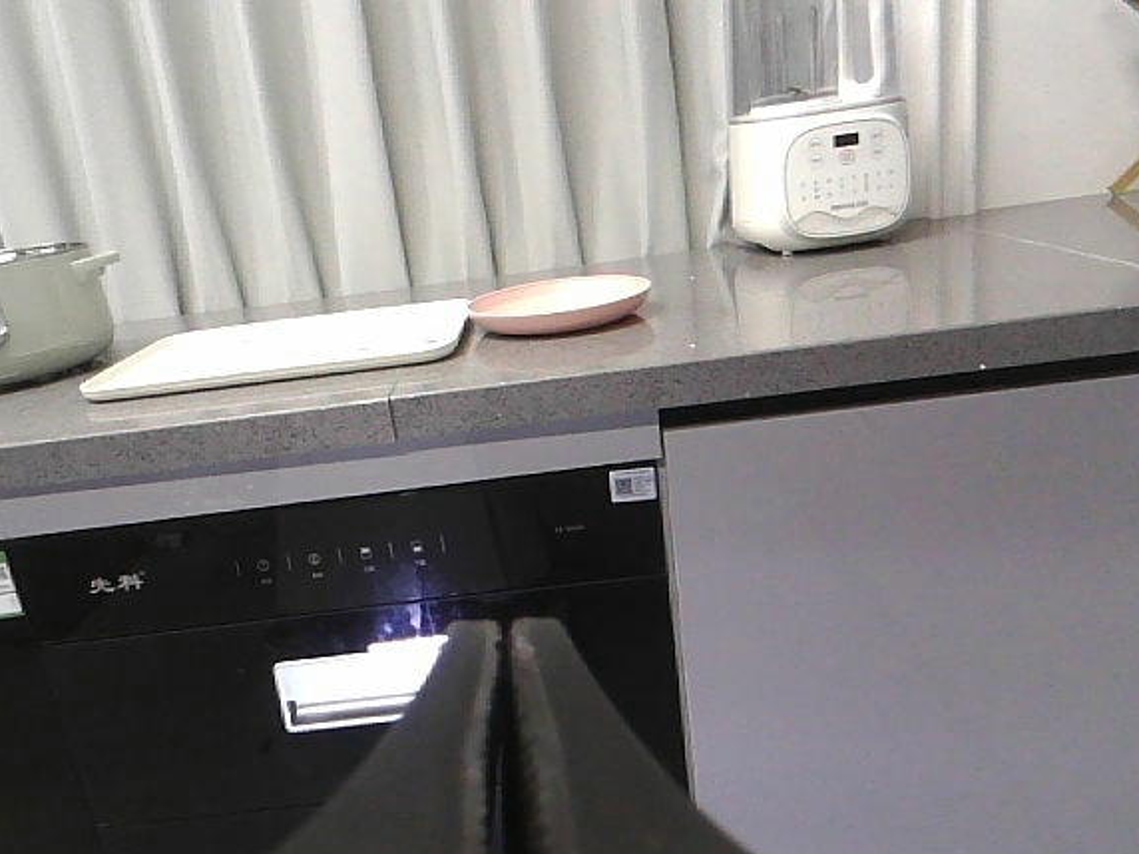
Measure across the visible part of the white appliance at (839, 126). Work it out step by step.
True size ~ 19.7 cm
Opposite edges: (731, 126), (905, 126)
Size in the image = 905 - 731 = 174 px
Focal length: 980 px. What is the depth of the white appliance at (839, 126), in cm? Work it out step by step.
Distance = focal length * true size / size in the image = 980 * 19.7 / 174 = 111.0 cm
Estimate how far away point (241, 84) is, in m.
1.35
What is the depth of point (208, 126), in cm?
139.3
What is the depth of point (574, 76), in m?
1.39
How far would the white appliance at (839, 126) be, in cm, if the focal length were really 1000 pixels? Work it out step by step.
Distance = focal length * true size / size in the image = 1000 * 19.7 / 174 = 113.2 cm
